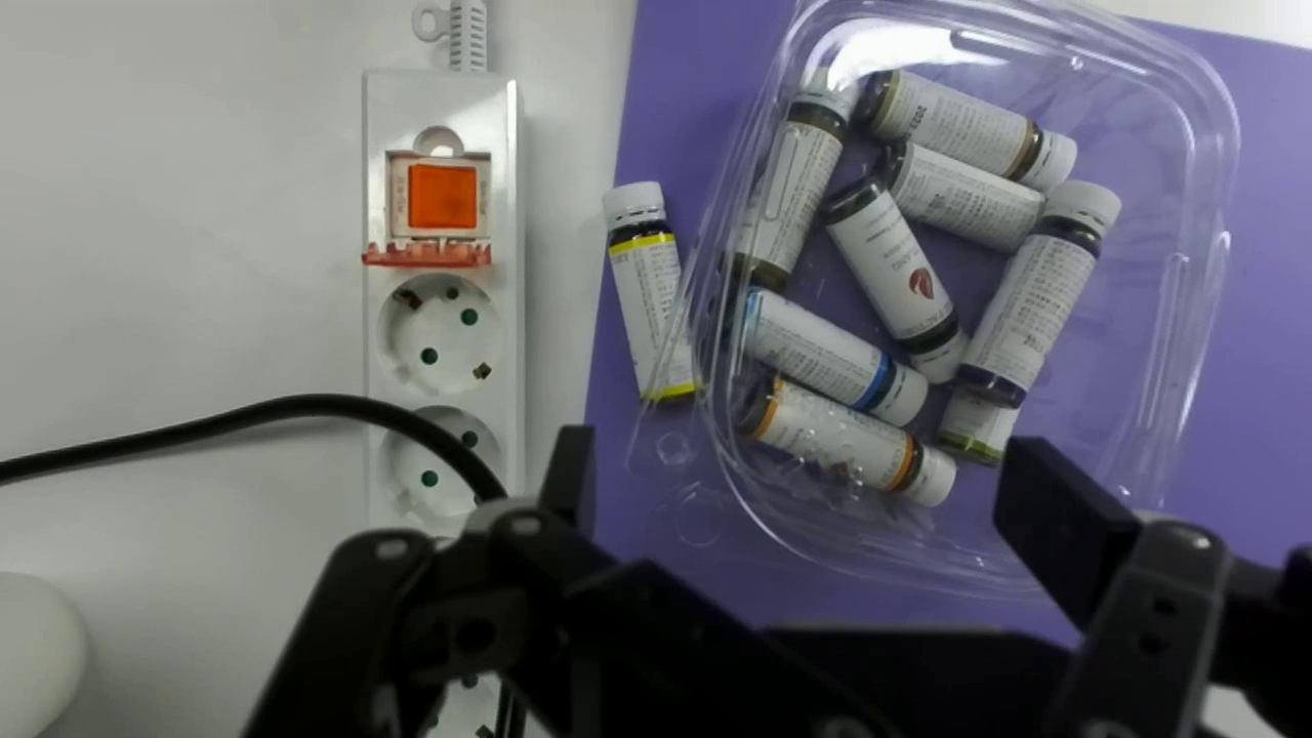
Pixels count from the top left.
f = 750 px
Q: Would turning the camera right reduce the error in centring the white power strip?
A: no
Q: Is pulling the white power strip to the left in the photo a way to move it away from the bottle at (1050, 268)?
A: yes
